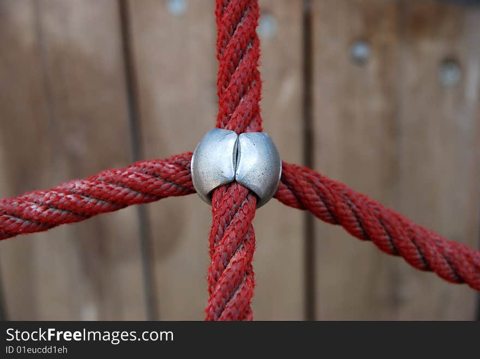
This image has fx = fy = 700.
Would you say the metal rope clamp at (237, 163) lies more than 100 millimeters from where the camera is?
yes
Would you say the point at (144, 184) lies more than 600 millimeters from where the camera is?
no
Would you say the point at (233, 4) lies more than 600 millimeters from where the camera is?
no
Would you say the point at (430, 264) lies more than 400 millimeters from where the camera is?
no
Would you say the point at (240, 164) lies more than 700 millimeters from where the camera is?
no
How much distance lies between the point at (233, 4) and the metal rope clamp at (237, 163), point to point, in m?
around 0.065 meters
